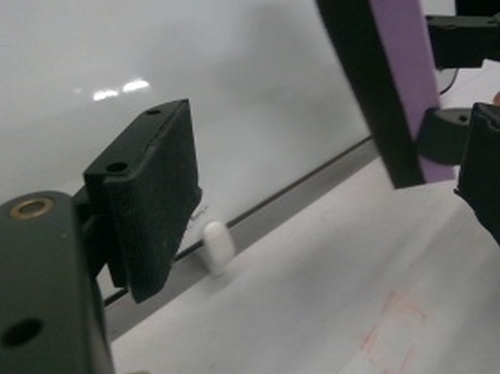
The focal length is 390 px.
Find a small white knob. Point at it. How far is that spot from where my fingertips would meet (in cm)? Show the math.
Where the fingertips would meet: at (323, 146), depth ≈ 10.8 cm
Small white knob: at (216, 245), depth ≈ 18.5 cm
Forward = object depth - fingertip depth = 18.5 - 10.8 = 7.7 cm
Right of the fingertips ≈ -4.7 cm
Down from the fingertips ≈ 4.3 cm
Total distance = sqrt(forward^2 + right^2 + down^2) = sqrt(7.7^2 + (-4.7)^2 + 4.3^2) = 10.0 cm
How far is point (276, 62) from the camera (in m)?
0.20
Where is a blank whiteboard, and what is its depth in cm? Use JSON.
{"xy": [107, 22], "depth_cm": 14.5}
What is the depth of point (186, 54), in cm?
16.9
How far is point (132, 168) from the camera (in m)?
0.07
